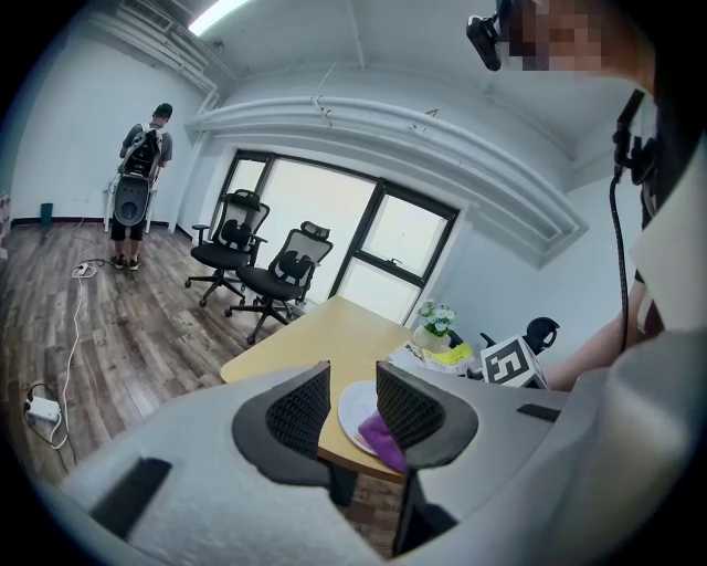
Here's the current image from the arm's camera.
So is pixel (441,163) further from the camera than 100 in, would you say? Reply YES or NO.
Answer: NO
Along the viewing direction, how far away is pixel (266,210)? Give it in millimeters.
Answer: It's roughly 1641 mm from the lens.
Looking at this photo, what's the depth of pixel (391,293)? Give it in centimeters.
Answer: Around 193.2 cm.
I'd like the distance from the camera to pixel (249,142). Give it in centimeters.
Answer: Looks like 178.1 cm.
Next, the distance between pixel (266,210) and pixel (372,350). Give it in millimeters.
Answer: Estimated: 1828 mm.
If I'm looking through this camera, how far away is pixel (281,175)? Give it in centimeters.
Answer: Roughly 207.6 cm.
